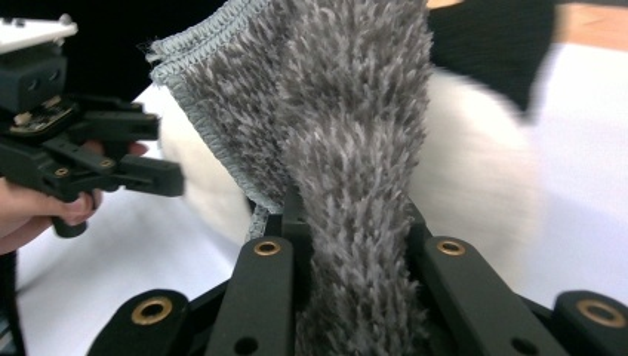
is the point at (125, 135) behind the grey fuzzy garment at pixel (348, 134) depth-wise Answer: Yes.
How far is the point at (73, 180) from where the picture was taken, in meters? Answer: 0.195
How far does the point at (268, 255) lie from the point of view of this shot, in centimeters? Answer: 7.1
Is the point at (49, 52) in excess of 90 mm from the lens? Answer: Yes.
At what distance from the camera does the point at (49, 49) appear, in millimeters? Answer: 202
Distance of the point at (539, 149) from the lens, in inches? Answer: 8.9
